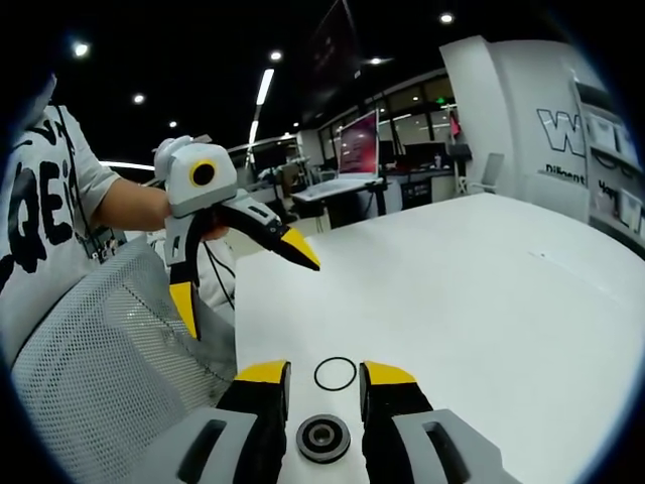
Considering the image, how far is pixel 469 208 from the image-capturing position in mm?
580

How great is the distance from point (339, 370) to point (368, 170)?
59.8cm

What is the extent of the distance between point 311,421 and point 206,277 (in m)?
0.767

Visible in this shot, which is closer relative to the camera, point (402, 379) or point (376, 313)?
point (402, 379)

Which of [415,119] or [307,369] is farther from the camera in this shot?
[415,119]

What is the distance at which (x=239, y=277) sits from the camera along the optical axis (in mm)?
433

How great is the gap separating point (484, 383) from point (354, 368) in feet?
0.451

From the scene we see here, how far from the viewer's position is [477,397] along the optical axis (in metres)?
0.124

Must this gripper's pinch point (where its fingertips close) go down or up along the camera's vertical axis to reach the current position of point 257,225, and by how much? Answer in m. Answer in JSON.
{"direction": "up", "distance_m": 0.092}

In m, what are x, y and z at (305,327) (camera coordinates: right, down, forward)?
(-0.025, 0.093, 0.267)

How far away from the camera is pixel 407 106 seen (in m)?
2.649

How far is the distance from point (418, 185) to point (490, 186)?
69.9cm

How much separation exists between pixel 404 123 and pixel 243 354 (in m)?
3.784

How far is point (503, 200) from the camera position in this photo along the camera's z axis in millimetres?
612

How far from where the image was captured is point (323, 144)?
4308 mm

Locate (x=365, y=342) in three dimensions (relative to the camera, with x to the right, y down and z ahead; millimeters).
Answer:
(46, 98, 227)

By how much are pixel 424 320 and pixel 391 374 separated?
17.7 cm

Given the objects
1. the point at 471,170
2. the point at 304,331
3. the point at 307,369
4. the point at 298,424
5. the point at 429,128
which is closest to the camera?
the point at 298,424

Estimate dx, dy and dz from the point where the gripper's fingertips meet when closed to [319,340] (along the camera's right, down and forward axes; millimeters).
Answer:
(-10, 39, 117)

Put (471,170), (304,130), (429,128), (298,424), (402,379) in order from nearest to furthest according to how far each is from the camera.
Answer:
(402,379) < (298,424) < (471,170) < (429,128) < (304,130)

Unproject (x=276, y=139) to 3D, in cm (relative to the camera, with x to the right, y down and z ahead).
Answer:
(-105.2, -252.8, 407.3)

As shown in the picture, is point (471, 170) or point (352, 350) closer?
point (352, 350)

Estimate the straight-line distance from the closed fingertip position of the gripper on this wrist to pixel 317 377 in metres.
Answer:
0.094

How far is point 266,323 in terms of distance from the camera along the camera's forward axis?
0.287 meters

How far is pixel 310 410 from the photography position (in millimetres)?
160

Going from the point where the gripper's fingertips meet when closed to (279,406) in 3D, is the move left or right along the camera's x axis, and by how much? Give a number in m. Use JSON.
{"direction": "left", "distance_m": 0.022}

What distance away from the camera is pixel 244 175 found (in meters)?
3.789
